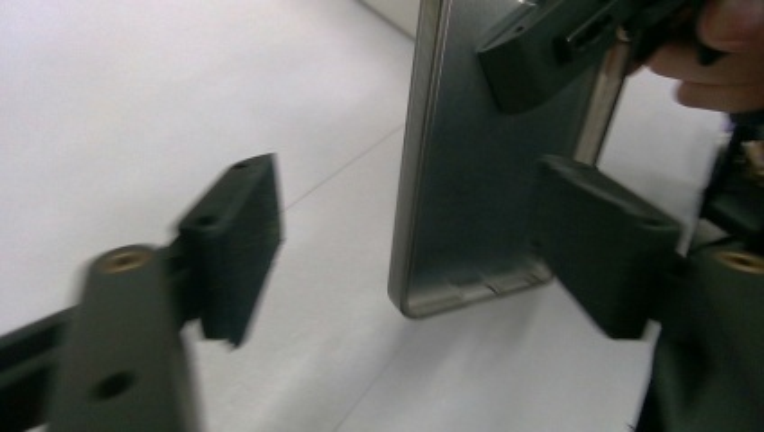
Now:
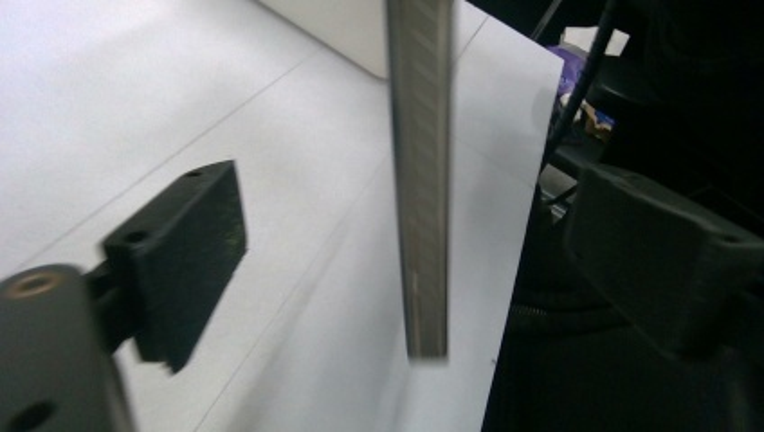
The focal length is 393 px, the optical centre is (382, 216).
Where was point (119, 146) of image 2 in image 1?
[293, 162]
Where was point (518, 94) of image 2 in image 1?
[668, 136]
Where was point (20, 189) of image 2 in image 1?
hidden
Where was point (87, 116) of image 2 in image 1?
[271, 134]
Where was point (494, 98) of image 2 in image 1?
[640, 138]
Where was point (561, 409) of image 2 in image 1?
out of view
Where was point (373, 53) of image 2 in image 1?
hidden
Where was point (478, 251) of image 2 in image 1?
hidden
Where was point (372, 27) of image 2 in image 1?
hidden
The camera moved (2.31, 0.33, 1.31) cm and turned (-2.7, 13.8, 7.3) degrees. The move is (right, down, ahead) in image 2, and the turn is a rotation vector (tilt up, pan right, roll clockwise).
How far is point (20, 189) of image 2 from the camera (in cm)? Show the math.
In image 1: hidden, so can't triangulate
Estimated depth ~ 16.8 cm
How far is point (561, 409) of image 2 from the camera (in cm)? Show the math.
In image 1: out of view, so can't triangulate
Estimated depth ~ 20.1 cm
